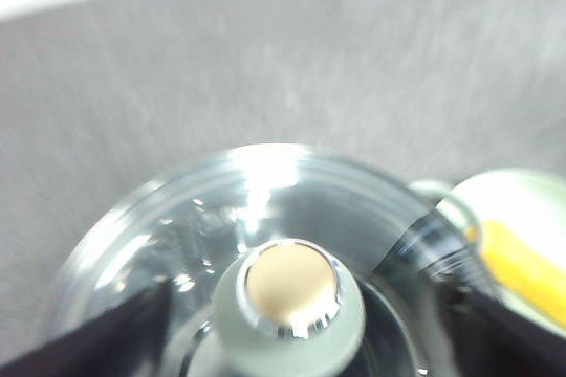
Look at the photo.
[INFO] end effector lateral offset to the yellow corn (inches; positive means left): -7.3
[INFO] the yellow corn ahead of fingertips along the gripper's pointing direction (inches): 9.5
